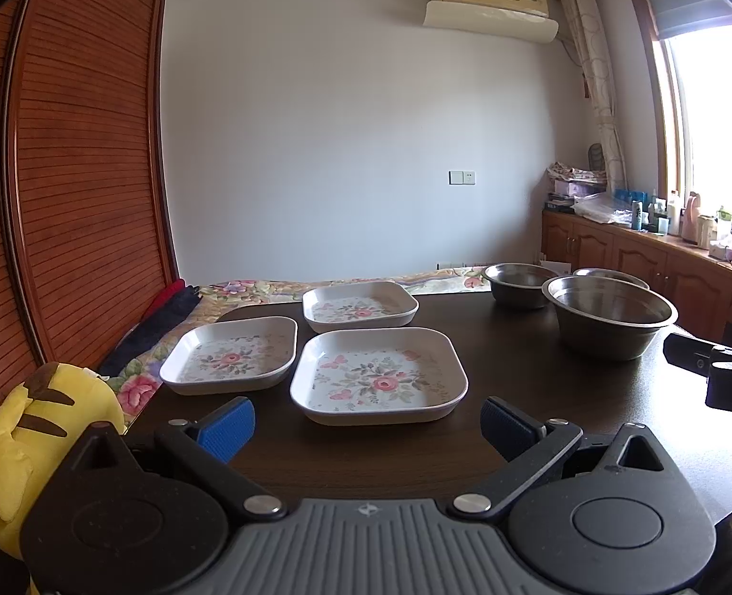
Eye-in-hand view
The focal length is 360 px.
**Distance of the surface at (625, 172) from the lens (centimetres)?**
165.4 cm

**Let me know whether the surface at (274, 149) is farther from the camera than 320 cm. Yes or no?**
no

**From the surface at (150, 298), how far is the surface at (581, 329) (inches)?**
49.2 in

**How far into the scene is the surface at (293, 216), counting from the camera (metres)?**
2.146 m

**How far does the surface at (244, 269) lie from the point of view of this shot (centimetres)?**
223.2 cm

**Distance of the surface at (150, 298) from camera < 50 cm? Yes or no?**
no

